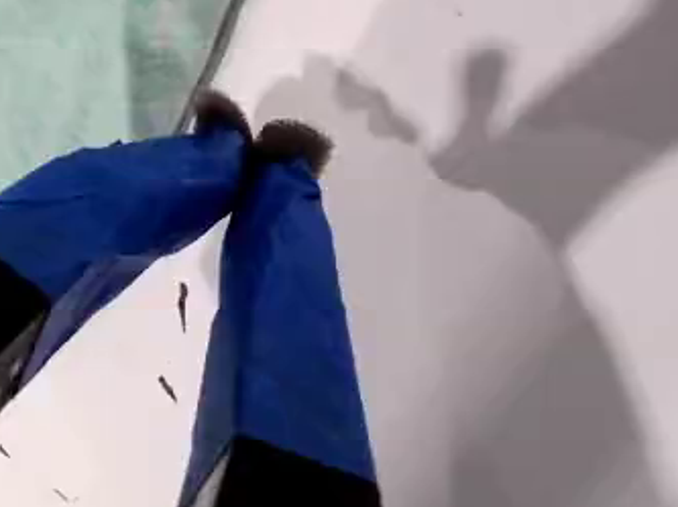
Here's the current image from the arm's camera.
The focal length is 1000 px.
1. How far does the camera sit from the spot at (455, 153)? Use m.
It's 0.17 meters away.
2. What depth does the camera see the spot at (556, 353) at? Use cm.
Estimated at 17 centimeters.
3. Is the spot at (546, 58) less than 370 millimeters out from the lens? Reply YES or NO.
YES
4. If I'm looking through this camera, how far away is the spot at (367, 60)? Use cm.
Estimated at 18 centimeters.
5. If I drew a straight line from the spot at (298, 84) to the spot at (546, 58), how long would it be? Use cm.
That's roughly 5 centimeters.
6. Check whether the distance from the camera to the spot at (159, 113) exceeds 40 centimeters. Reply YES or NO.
NO
